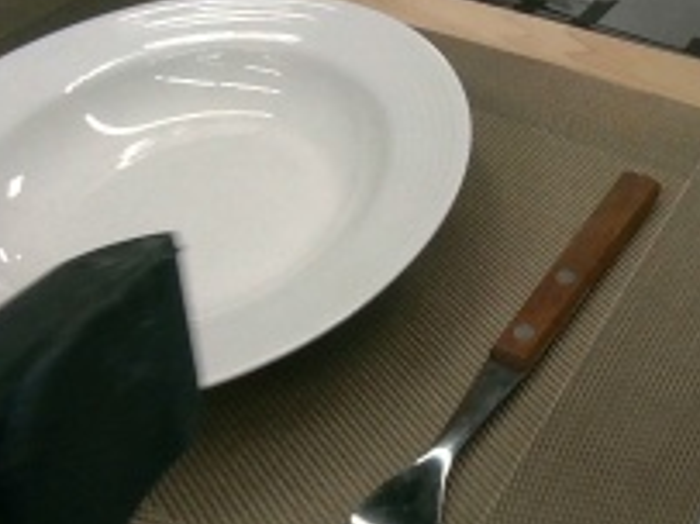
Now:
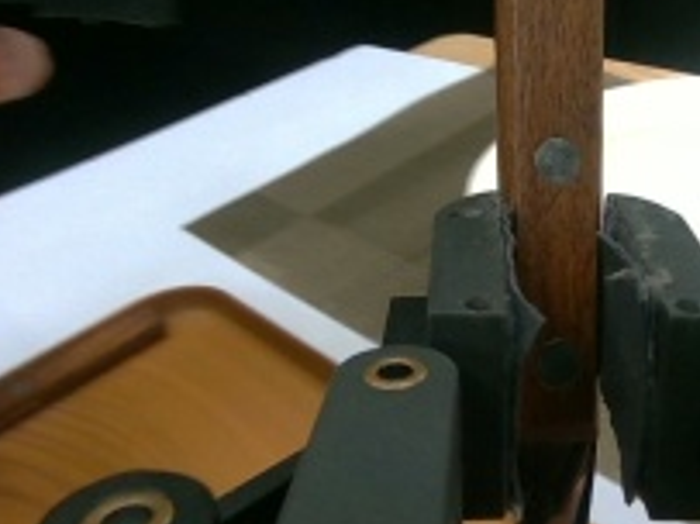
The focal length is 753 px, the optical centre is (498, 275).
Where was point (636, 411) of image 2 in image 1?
on the gripper
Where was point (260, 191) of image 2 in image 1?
out of view
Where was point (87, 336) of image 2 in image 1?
out of view
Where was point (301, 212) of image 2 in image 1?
out of view
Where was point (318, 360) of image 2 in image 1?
out of view
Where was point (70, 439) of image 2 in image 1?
out of view
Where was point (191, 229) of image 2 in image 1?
out of view
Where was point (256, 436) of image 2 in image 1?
out of view
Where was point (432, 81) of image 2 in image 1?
out of view
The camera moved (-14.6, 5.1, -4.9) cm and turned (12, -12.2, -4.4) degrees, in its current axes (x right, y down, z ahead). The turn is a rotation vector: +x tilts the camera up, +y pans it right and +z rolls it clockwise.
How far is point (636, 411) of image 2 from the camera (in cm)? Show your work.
In image 1: it moves with the camera, so can't triangulate
Depth ≈ 8.2 cm
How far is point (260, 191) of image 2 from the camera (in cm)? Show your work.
In image 1: out of view, so can't triangulate
Depth ≈ 44.9 cm
